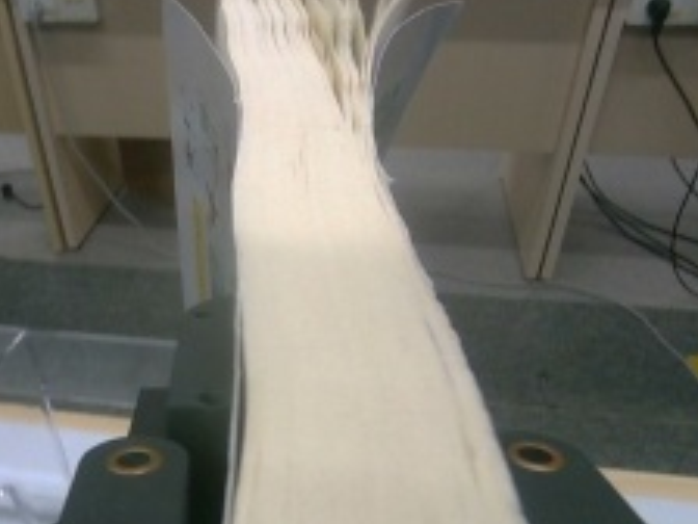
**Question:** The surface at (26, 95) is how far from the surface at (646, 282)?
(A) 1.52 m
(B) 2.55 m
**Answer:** A

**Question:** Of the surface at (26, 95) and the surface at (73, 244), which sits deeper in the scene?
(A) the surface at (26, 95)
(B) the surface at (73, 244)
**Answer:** B

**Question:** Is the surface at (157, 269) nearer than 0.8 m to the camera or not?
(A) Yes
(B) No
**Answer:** B

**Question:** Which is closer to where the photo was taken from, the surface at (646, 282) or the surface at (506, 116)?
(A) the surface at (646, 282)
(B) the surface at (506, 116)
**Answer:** B

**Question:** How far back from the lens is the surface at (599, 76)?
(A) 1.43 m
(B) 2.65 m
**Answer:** A

